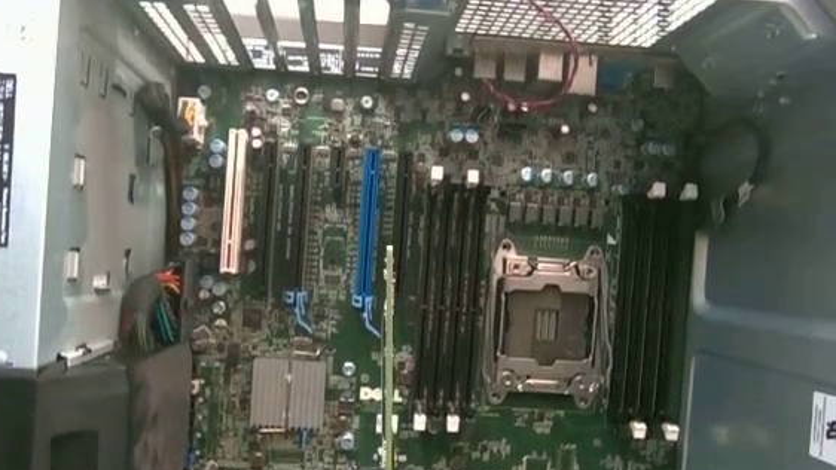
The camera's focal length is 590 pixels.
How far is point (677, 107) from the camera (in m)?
0.369
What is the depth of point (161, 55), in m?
0.328
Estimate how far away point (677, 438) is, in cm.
35.5
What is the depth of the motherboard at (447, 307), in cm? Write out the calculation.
Actual size: about 30.8 cm
Endpoints: (183, 307), (679, 307)
Size in the image = 679 - 183 = 496 px
Depth = focal length * actual size / size in the image = 590 * 30.8 / 496 = 36.6 cm
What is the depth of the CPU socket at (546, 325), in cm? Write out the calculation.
Actual size: about 8.4 cm
Endpoints: (543, 393), (550, 259)
Size in the image = sqrt((550 - 543)^2 + (393 - 259)^2) = 134 px
Depth = focal length * actual size / size in the image = 590 * 8.4 / 134 = 37.0 cm
